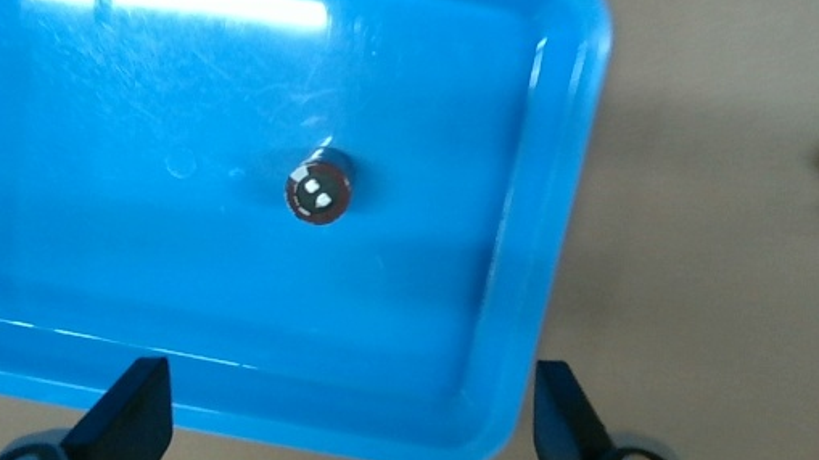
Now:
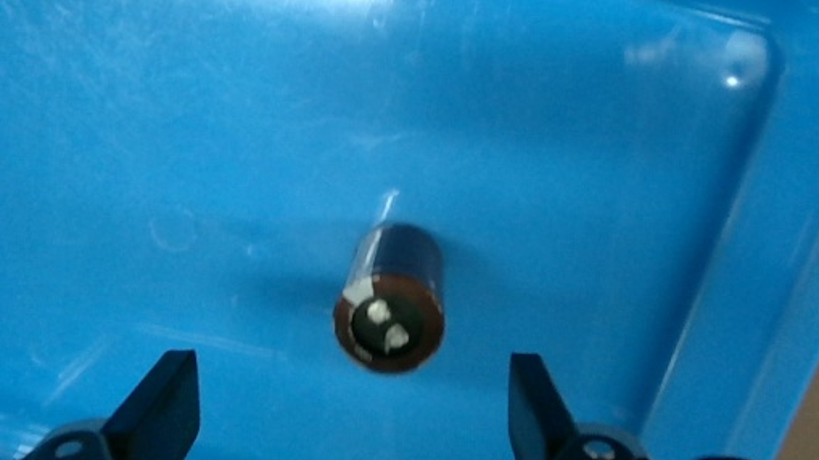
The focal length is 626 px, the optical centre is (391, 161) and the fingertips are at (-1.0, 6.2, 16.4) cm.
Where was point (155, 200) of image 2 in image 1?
[169, 144]
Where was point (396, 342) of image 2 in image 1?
[322, 203]
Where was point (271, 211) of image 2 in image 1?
[244, 146]
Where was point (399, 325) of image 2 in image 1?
[324, 193]
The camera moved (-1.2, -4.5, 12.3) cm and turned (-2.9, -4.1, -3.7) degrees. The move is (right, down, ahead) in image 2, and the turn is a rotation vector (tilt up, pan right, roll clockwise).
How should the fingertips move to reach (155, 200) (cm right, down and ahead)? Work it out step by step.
Same point in image 1: (169, 144)
Lens distortion: small
With the camera's turn undone = (169, 144) rotated by (2.9, 4.1, 3.7) degrees = (220, 100)
Disparity in y = 100 - 200 = -100 px
Pixels from centre = 100 - 161 = -61 px
Depth = (focal length * move down - pixels from centre * move ahead) / disparity = (626 * (-4.5) - (-61) * 12.3) / (-100) = (-2817 - (-750.3)) / (-100) = -2066.7 / (-100) = 20.7 cm
Right of the camera = (x - centre x) * depth / focal length = (155 - 391) * 20.7 / 626 = -7.8 cm
Down from the camera = (y - centre y) * depth / focal length = (200 - 161) * 20.7 / 626 = 1.3 cm
Offset = (right, down, depth) - fingertips = (-7.8, 1.3, 20.7) - (-1.0, 6.2, 16.4) = (-6.8, -4.9, 4.3) cm
Between the fingers? no
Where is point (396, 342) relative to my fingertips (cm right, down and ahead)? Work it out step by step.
Same point in image 1: (322, 203)
Lens distortion: small
With the camera's turn undone = (322, 203) rotated by (2.9, 4.1, 3.7) degrees = (366, 168)
Disparity in y = 168 - 342 = -174 px
Pixels from centre = 168 - 161 = 7 px
Depth = (focal length * move down - pixels from centre * move ahead) / disparity = (626 * (-4.5) - 7 * 12.3) / (-174) = (-2817 - 86.1) / (-174) = -2903.1 / (-174) = 16.7 cm
Right of the camera = (x - centre x) * depth / focal length = (396 - 391) * 16.7 / 626 = 0.1 cm
Down from the camera = (y - centre y) * depth / focal length = (342 - 161) * 16.7 / 626 = 4.8 cm
Offset = (right, down, depth) - fingertips = (0.1, 4.8, 16.7) - (-1.0, 6.2, 16.4) = (1.1, -1.4, 0.3) cm
Between the fingers? maybe
